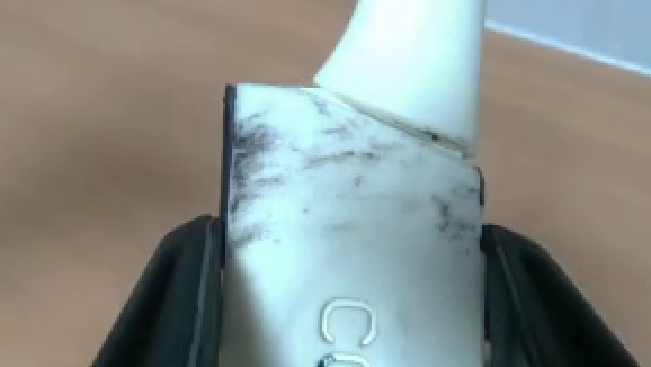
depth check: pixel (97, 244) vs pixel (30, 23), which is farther pixel (30, 23)
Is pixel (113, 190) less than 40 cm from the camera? no
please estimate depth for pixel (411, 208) roughly 13.7 cm
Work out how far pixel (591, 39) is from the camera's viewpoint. roughly 67.0 cm
